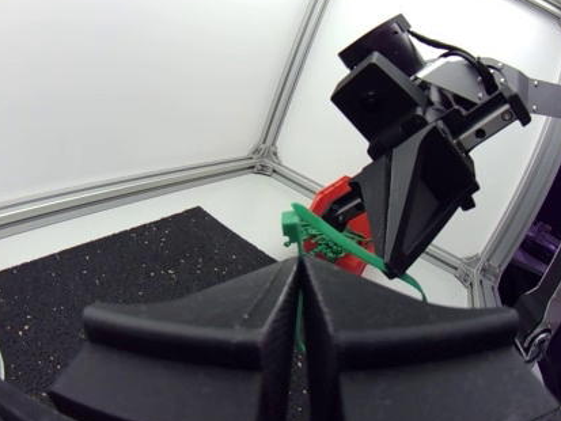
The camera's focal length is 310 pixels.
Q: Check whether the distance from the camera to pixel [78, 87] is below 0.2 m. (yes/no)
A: No
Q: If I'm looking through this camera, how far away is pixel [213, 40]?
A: 0.559 m
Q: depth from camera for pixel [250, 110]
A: 0.798 m
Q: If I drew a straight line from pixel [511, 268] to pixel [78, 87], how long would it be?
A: 1.470 m
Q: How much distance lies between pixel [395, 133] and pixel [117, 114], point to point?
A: 0.480 m
